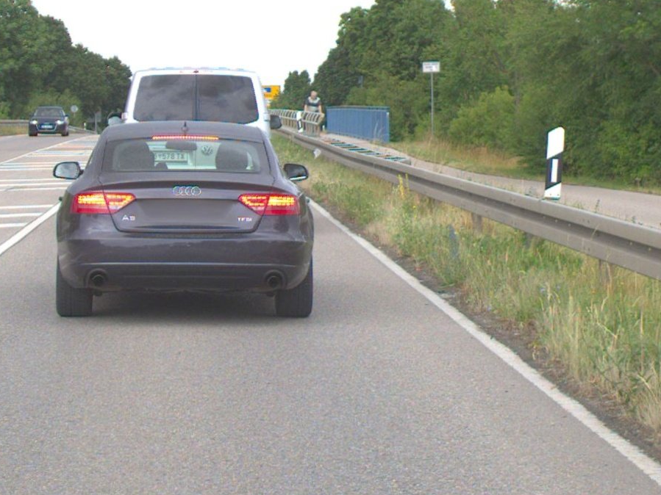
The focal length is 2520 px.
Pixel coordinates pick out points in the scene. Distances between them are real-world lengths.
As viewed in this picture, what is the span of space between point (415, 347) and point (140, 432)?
4.46 metres

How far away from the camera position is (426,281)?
2169 centimetres

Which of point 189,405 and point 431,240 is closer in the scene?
point 189,405

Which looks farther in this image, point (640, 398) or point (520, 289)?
point (520, 289)

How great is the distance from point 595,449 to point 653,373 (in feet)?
6.55

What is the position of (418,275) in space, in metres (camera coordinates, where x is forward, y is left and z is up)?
(22.33, -0.78, -0.24)

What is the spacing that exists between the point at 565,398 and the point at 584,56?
39821 mm

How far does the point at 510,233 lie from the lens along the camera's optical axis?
906 inches

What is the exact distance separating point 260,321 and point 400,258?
7.47 meters

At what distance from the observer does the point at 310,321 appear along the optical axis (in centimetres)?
1757

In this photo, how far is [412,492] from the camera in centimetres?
1000

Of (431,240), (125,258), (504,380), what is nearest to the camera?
(504,380)

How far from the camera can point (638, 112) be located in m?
51.0

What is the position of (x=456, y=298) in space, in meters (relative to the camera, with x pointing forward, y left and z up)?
(19.67, -0.98, -0.40)

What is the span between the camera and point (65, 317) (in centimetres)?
1783

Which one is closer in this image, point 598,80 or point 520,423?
point 520,423

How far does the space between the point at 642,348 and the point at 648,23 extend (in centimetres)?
3405

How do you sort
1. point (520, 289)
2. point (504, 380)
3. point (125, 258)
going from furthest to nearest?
point (520, 289) → point (125, 258) → point (504, 380)

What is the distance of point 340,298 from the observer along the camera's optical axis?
19622 mm

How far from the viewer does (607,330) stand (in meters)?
14.3

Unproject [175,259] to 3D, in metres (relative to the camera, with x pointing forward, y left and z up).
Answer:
(16.91, 1.04, -0.08)

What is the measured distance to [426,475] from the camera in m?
10.5

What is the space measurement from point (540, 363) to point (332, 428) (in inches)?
127
